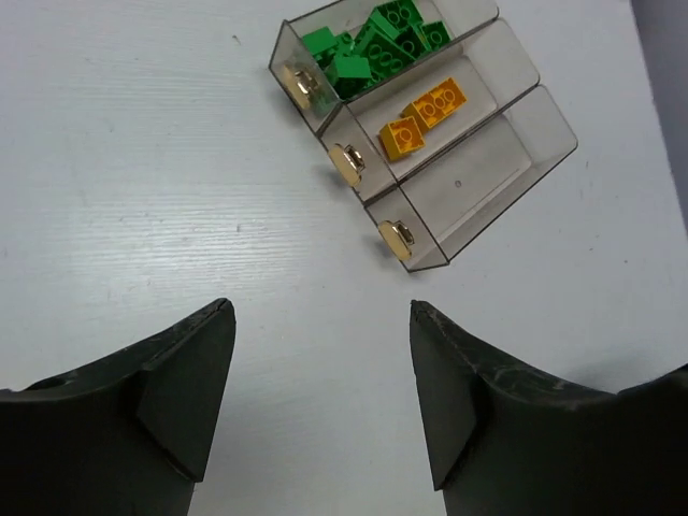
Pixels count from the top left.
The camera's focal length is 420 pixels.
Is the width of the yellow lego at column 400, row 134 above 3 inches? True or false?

false

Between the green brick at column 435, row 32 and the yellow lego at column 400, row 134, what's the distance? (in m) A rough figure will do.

0.13 meters

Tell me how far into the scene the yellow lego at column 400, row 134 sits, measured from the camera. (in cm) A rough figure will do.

40 centimeters

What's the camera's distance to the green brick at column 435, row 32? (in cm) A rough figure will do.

44 centimeters

